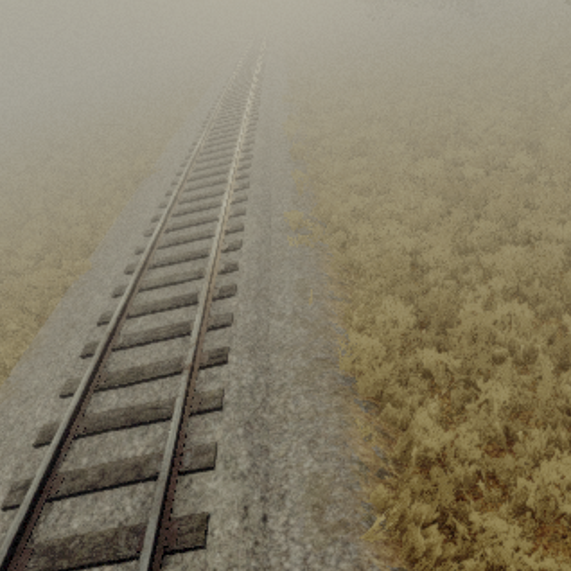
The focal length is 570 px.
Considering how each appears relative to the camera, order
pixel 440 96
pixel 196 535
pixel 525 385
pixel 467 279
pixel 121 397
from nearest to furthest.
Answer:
pixel 196 535 → pixel 525 385 → pixel 121 397 → pixel 467 279 → pixel 440 96

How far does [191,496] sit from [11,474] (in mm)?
2596

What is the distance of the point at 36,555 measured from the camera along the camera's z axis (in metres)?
5.49

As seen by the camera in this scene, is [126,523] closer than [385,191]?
Yes

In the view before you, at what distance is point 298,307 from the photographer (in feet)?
31.1

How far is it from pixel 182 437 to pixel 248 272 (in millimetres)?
4721

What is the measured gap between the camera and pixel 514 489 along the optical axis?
5.47 meters

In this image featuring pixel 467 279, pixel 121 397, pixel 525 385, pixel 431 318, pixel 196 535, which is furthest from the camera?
pixel 467 279

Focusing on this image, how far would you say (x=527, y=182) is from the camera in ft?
44.2

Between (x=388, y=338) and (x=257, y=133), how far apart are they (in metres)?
15.6

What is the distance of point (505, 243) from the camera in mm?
10911

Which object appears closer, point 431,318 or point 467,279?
point 431,318

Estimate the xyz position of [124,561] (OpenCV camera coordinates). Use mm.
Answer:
(-1537, 2638, 5199)

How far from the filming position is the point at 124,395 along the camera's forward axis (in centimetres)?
794

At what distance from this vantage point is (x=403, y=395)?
713cm

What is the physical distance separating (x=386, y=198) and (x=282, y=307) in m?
5.64

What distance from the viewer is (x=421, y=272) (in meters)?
10.5

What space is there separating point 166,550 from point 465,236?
824 centimetres

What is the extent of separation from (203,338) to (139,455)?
2467 millimetres

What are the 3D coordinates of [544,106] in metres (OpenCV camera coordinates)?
(7.48, -4.99, 17.27)

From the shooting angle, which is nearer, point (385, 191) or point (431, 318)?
point (431, 318)
